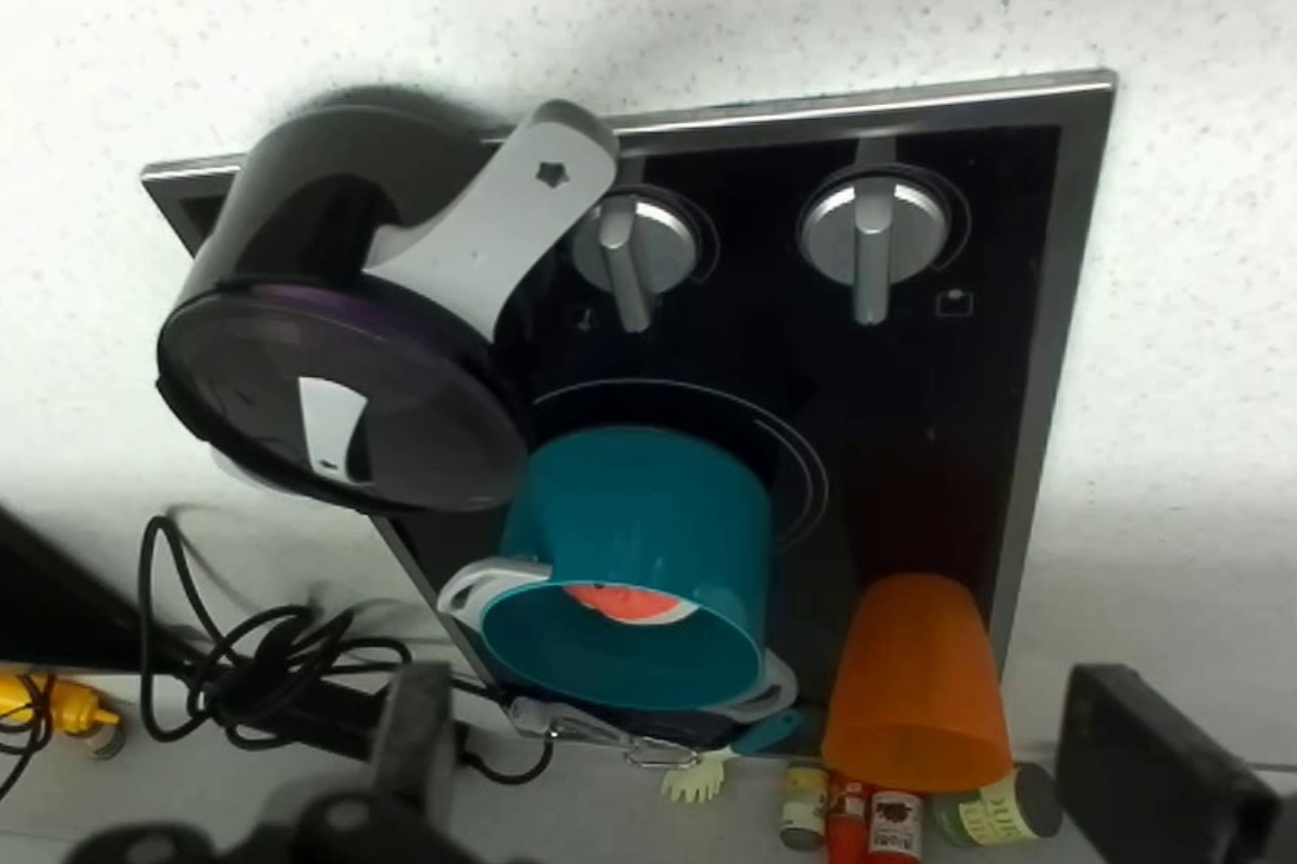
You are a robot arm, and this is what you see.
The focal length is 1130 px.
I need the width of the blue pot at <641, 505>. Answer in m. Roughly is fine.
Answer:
roughly 0.11 metres
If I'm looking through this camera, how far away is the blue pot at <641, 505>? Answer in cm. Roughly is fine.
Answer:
About 42 centimetres.
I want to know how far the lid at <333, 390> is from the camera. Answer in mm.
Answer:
About 305 millimetres from the camera.
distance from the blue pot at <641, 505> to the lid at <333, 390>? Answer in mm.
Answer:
Roughly 149 millimetres.
